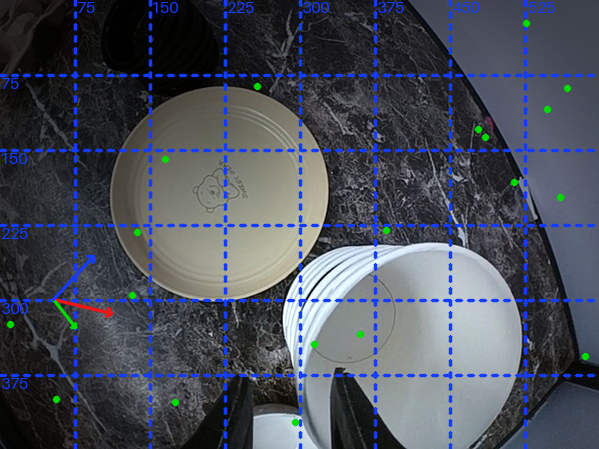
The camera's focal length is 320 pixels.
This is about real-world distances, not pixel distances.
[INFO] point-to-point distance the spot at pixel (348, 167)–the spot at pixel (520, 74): 26 cm
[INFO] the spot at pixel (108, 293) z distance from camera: 27 cm
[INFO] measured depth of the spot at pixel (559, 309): 35 cm
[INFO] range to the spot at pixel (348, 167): 32 cm
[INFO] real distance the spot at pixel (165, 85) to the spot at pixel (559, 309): 58 cm
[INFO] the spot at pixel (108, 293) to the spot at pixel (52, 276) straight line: 7 cm
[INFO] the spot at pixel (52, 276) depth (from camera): 27 cm
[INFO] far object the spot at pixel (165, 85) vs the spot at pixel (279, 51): The spot at pixel (279, 51)
